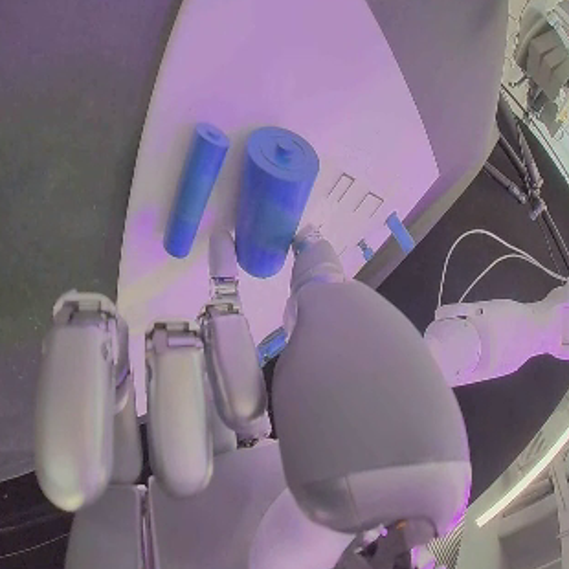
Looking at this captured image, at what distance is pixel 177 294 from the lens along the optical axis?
0.156 m

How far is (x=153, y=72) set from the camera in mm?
68

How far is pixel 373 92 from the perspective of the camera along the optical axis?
0.437 feet

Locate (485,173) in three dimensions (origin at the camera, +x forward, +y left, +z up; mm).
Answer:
(603, -625, 283)

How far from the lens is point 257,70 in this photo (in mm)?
87

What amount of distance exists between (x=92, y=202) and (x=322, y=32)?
0.114 m

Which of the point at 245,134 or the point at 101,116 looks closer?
the point at 101,116

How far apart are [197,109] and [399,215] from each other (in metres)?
0.318

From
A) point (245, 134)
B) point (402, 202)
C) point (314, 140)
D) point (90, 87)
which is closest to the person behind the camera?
point (90, 87)

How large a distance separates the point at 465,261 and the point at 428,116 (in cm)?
64.1

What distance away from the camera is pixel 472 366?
0.318m

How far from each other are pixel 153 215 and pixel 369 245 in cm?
29.5

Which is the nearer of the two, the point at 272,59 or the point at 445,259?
the point at 272,59

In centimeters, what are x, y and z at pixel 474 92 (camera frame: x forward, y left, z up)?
(21.4, -22.6, 18.4)

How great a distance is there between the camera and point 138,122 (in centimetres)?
7.6

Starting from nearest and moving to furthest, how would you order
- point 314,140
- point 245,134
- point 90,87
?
point 90,87
point 245,134
point 314,140

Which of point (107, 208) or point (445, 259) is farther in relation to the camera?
point (445, 259)

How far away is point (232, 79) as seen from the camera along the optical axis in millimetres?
84

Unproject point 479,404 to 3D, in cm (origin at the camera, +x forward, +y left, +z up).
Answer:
(79.4, -80.9, -38.5)

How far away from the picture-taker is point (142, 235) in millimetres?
108

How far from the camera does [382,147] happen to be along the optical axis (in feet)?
0.596

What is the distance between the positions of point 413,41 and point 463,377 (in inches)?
14.63

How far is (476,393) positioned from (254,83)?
3.785ft
